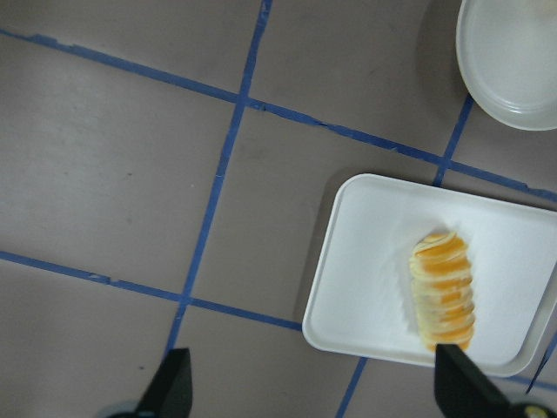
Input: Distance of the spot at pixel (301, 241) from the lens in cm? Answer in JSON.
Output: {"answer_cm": 46.7}
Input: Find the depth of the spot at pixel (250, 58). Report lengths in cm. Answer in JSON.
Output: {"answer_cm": 41.4}
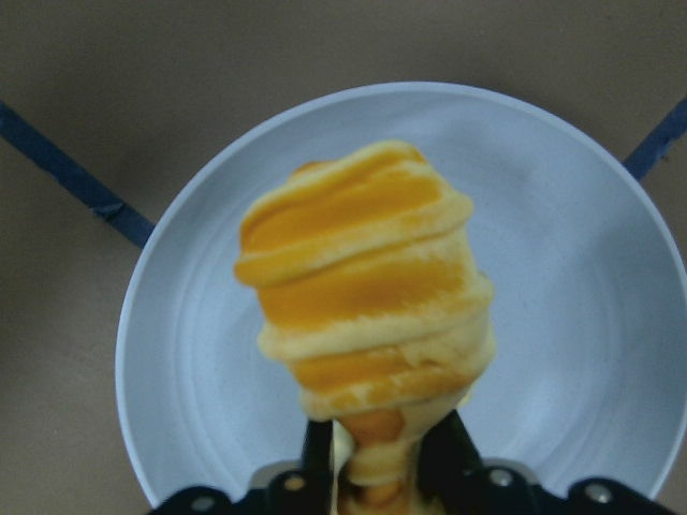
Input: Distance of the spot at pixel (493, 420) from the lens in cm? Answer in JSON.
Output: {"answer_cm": 20.1}
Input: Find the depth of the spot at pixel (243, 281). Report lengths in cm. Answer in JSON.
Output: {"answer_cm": 13.3}
